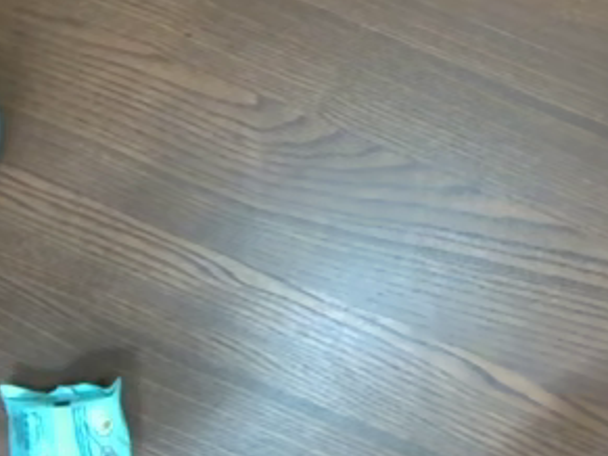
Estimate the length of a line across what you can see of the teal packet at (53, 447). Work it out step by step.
Real size ≈ 7.1 cm
Edges: (11, 449), (128, 445)
Apparent size = √((128 - 11)² + (449 - 445)²) = 117 px
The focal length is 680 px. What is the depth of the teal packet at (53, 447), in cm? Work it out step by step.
Depth = focal length × real size / apparent size = 680 × 7.1 / 117 = 41.3 cm
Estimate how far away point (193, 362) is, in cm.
46.1
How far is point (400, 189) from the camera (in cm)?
51.5
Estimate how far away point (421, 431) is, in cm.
46.8
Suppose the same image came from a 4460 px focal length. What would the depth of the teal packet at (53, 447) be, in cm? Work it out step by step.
Depth = focal length × real size / apparent size = 4460 × 7.1 / 117 = 270.6 cm
